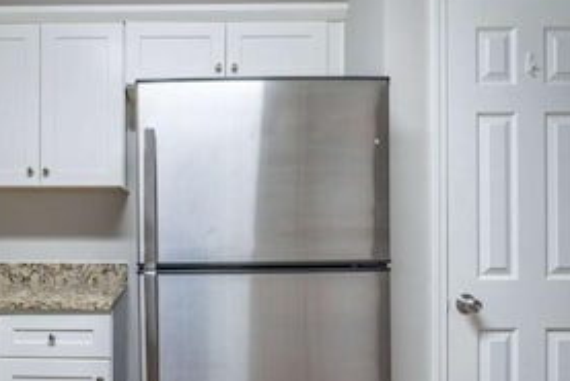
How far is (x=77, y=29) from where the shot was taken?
259 centimetres

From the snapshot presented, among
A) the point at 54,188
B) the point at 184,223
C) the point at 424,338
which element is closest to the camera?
the point at 184,223

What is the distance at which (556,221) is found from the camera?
2.33 meters

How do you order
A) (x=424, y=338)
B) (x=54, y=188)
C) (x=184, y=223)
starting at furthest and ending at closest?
(x=54, y=188)
(x=424, y=338)
(x=184, y=223)

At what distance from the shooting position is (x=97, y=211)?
287 cm

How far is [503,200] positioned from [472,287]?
32 centimetres

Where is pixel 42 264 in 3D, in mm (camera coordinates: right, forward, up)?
(-1195, 2780, -359)

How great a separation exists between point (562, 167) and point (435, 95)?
51 cm

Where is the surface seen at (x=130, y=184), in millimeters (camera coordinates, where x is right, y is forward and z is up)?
(-733, 2779, 28)

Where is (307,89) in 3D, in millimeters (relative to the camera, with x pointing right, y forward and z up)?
(54, 1975, 303)

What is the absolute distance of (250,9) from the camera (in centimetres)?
269

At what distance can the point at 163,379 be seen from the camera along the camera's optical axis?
179 cm

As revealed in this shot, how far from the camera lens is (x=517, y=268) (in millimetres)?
2294

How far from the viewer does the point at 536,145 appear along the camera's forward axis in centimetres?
235

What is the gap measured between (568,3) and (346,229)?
1.19 meters

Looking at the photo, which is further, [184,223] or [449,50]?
[449,50]

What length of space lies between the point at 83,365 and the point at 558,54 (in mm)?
2040

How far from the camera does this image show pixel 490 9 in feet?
7.83

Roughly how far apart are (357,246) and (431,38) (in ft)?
2.76

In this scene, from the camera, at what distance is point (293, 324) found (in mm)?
1884

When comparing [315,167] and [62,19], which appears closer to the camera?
[315,167]

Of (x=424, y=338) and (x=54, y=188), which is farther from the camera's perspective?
(x=54, y=188)

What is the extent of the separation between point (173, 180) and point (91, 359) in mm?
797
